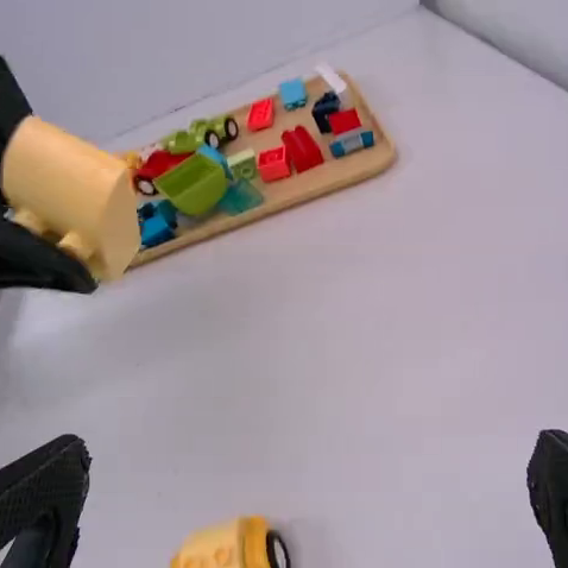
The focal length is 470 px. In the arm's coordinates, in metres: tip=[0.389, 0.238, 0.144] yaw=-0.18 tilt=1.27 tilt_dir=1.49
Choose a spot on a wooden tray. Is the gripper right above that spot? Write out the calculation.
Wooden tray: at (335, 175)
Going straight down, the gripper lands: below the image
Offset right in the image ≈ -0.025 m
Offset up in the image ≈ 0.393 m
Image right, in the arm's axes = (cos(yaw), sin(yaw)) = (cos(-0.18), sin(-0.18)) = (0.984, -0.179)
Image up, in the arm's axes = (-sin(yaw), cos(yaw)) = (0.179, 0.984)
Move = offset right · image right + offset up · image up = -0.025 · (0.984, -0.179) + 0.393 · (0.179, 0.984) = (0.046, 0.391) m
Target = tip + move = (0.389, 0.238) + (0.046, 0.391) = (0.435, 0.629) m
Distance to move = √(0.046² + 0.391²) = 0.394 m
Lined up (within 0.02 m)? 0.394 ≥ 0.02, so no
